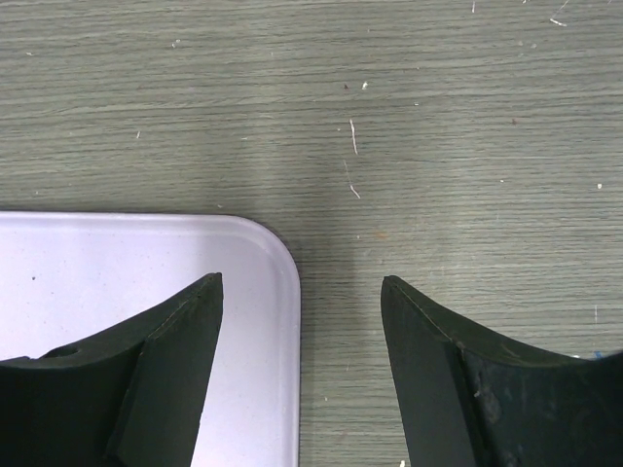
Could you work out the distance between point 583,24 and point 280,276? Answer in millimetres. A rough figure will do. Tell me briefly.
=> It's about 187mm.
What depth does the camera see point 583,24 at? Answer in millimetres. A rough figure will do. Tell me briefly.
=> The camera is 179mm from point 583,24.
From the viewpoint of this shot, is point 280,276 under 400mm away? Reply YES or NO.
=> YES.
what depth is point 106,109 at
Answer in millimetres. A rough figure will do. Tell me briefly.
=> 186mm or so.
